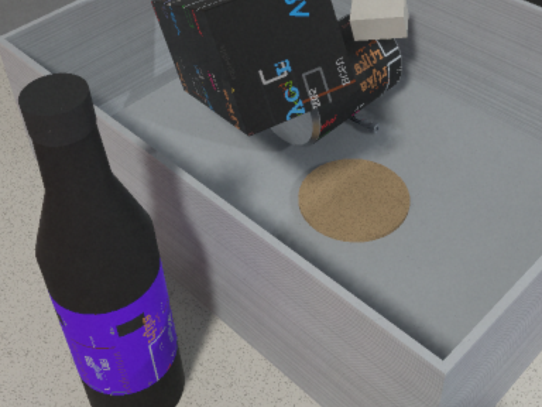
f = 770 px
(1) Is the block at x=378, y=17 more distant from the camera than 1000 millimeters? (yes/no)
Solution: No.
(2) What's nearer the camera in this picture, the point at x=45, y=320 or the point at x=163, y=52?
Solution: The point at x=45, y=320.
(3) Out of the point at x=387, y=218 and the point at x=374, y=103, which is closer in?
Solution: The point at x=387, y=218.
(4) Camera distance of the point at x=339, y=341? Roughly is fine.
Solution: ~414 millimeters.
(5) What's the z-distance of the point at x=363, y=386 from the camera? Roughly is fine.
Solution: ~422 millimeters.
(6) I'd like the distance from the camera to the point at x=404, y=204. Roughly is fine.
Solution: ~583 millimeters.
